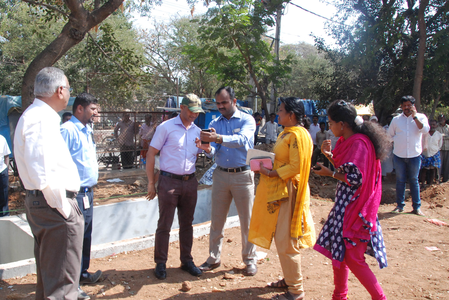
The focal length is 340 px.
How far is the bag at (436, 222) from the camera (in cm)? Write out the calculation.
Endpoints: (426, 218), (445, 225)
Physical span ≈ 26.8 cm
Span in pixels = √((445 - 426)² + (225 - 218)²) = 20 px
Depth = focal length × physical span / span in pixels = 340 × 26.8 / 20 = 455.6 cm
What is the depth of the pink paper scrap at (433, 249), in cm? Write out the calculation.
Endpoints: (424, 247), (441, 250)
Physical span ≈ 18.3 cm
Span in pixels = √((441 - 424)² + (250 - 247)²) = 17 px
Depth = focal length × physical span / span in pixels = 340 × 18.3 / 17 = 366.0 cm
